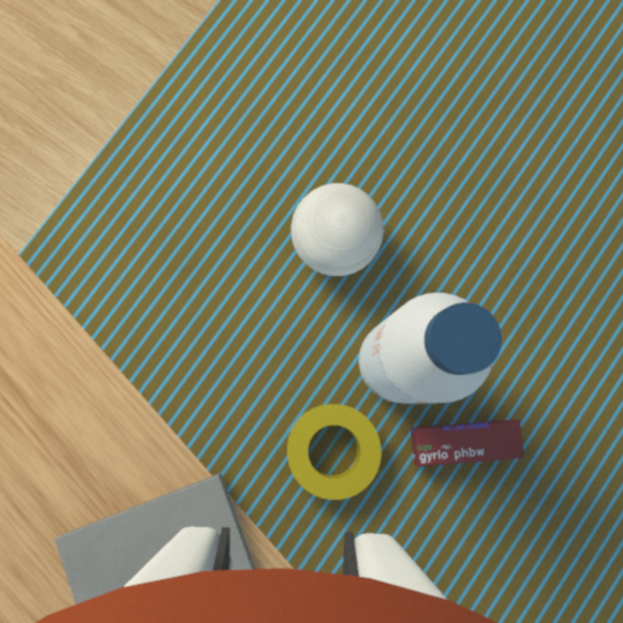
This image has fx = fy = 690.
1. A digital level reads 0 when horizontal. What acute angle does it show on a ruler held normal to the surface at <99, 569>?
90°
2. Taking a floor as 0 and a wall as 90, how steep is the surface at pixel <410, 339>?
66°
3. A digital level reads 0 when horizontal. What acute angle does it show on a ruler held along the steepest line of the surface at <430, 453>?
0°
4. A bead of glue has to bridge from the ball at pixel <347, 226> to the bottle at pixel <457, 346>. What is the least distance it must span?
3 centimeters
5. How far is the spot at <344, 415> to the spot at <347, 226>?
11 centimeters
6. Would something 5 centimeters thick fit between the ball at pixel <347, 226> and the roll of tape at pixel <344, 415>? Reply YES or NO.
YES
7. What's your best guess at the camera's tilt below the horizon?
82°
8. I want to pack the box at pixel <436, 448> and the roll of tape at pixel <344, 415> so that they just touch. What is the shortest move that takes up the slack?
2 centimeters
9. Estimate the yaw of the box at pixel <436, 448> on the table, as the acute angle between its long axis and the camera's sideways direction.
5°
